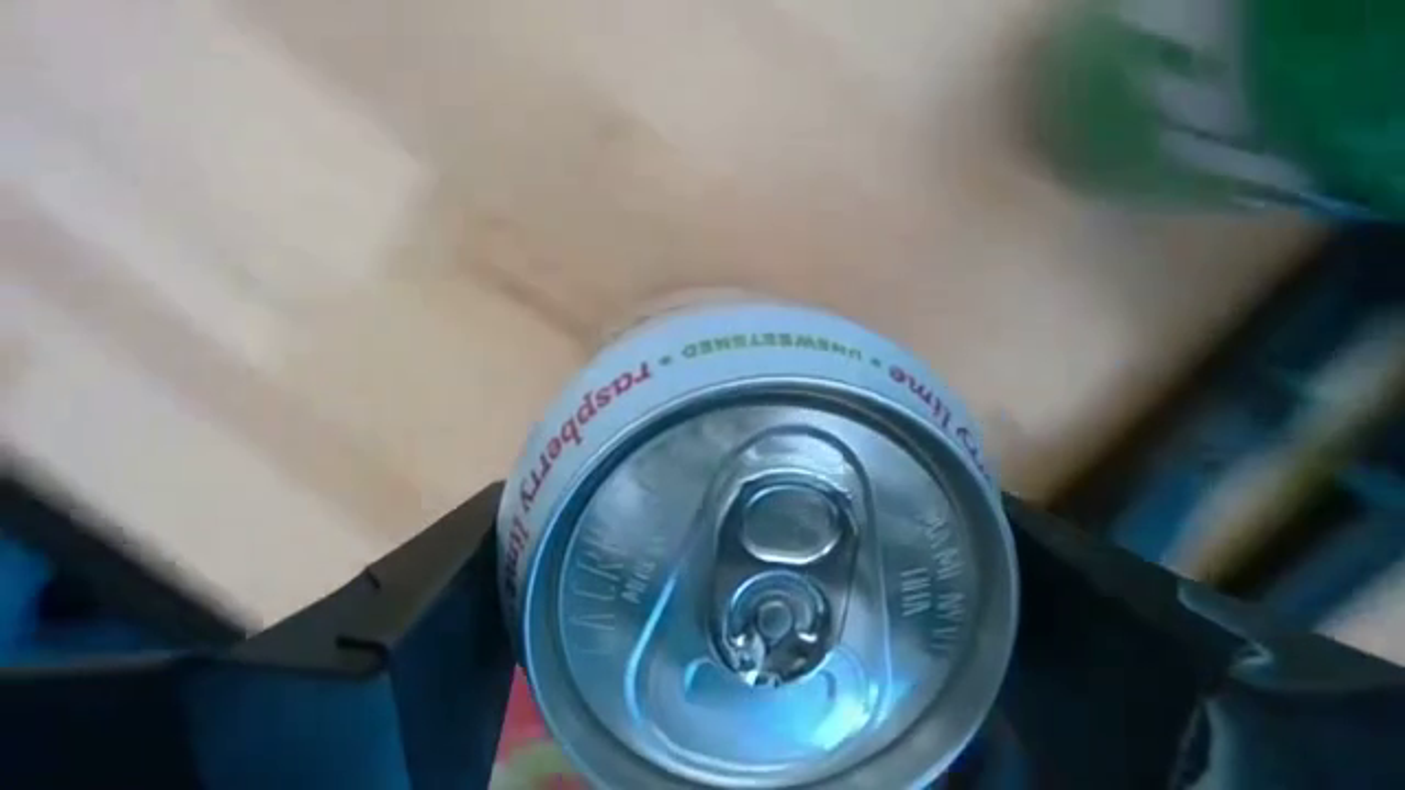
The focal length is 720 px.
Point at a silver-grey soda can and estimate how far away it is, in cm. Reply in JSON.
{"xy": [758, 549], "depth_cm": 8.0}
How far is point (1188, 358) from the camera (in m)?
0.205
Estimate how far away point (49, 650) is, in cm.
28.1
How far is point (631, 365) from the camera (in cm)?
8.2
